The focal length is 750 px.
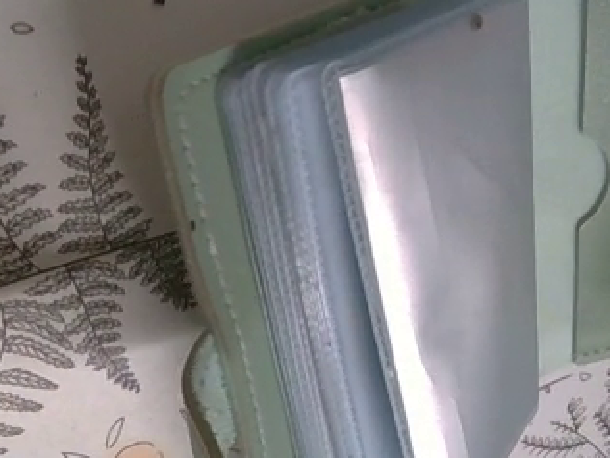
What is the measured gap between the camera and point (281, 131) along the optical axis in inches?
4.38

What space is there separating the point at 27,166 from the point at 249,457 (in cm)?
6.4

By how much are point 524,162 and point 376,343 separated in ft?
0.15

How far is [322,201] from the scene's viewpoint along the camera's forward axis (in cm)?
11.6

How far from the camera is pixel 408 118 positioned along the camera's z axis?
0.391ft

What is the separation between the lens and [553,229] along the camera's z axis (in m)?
0.18

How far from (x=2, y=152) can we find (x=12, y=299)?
2.5 centimetres

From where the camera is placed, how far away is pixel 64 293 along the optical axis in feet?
0.42

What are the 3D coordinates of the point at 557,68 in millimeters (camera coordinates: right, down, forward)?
(52, -33, 165)

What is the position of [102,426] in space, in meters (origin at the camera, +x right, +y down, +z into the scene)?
(-0.039, 0.038, 0.138)

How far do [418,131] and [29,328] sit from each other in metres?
0.07

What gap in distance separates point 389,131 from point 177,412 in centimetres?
7.0

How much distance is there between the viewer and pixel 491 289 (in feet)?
0.46

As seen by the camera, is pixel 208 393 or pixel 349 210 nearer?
pixel 349 210

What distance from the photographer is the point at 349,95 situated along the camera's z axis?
11.1 cm

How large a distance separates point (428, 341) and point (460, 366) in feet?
0.04

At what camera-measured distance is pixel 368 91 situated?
113 millimetres

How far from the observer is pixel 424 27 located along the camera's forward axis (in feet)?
0.40

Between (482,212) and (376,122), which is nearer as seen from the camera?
(376,122)

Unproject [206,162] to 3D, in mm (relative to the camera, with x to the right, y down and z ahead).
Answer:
(-15, -10, 117)

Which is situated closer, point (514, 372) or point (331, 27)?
point (331, 27)
